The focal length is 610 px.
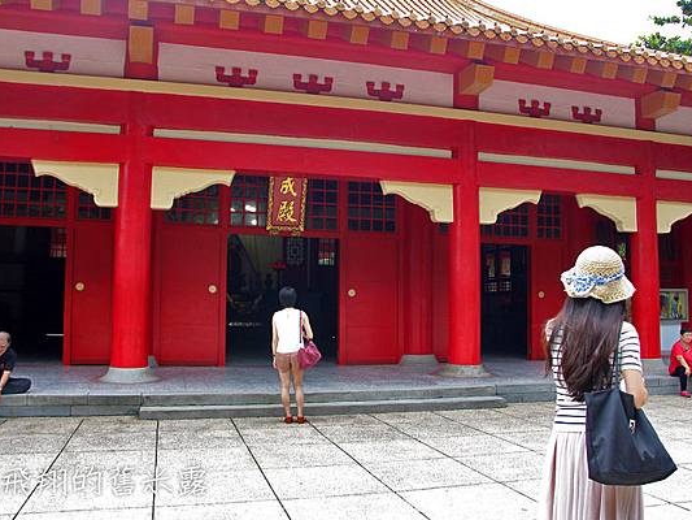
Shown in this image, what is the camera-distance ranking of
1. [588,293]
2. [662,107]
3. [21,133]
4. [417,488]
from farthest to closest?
[662,107] > [21,133] > [417,488] > [588,293]

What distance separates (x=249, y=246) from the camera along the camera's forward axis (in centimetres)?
1592

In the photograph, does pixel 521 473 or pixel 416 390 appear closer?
pixel 521 473

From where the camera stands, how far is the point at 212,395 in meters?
6.62

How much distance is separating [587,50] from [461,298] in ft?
11.0

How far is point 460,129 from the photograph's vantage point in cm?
822

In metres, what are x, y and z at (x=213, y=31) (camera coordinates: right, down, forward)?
(-1.48, -2.54, 6.84)

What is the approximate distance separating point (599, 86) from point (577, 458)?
7.54 meters

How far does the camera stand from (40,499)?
3.78m

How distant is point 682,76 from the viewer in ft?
25.9

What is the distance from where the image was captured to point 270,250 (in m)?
16.0

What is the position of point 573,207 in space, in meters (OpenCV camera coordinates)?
(4.03, -0.93, 10.92)

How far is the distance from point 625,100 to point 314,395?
622cm

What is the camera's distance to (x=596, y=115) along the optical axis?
889 cm

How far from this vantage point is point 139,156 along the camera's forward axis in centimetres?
714

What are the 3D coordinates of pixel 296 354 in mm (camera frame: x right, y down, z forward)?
(-489, 933, 6088)

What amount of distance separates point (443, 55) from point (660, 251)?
22.9 feet

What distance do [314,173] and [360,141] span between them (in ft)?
2.46

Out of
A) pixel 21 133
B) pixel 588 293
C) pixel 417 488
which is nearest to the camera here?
pixel 588 293

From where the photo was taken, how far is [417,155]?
8.17 metres

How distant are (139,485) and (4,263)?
10.8 m

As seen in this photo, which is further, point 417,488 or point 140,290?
point 140,290

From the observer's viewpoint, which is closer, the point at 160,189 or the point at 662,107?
the point at 160,189
